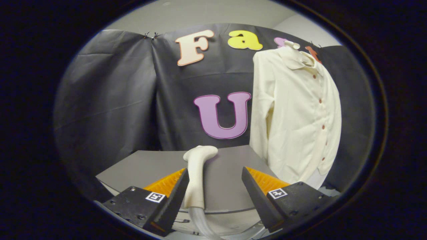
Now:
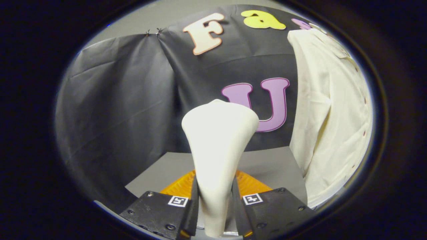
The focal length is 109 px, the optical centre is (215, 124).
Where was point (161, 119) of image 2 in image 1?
[136, 118]
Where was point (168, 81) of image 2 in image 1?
[149, 85]
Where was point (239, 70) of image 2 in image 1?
[211, 83]
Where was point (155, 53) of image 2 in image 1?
[145, 57]
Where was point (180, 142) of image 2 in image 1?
[151, 143]
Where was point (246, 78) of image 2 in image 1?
[216, 90]
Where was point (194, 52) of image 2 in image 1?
[178, 63]
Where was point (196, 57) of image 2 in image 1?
[178, 68]
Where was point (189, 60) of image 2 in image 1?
[172, 69]
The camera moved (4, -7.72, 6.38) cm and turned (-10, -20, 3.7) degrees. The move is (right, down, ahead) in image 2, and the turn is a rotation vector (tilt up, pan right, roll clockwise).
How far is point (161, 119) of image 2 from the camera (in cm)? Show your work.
Match in image 1: (136, 118)
Lens distortion: too large to triangulate
Depth ≈ 52.3 cm
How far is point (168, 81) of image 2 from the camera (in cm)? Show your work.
Match in image 1: (149, 85)
Lens distortion: too large to triangulate
Depth ≈ 50.4 cm
